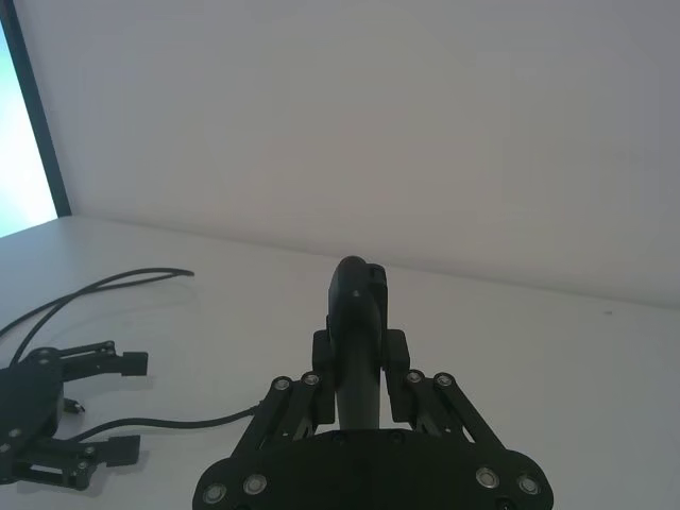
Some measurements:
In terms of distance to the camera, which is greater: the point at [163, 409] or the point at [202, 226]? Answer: The point at [202, 226].
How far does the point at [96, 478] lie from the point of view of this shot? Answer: 10.9 inches.
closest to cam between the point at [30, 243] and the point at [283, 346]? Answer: The point at [283, 346].
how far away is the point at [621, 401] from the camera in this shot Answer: 14.2 inches.
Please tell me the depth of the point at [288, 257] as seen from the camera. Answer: 24.0 inches.
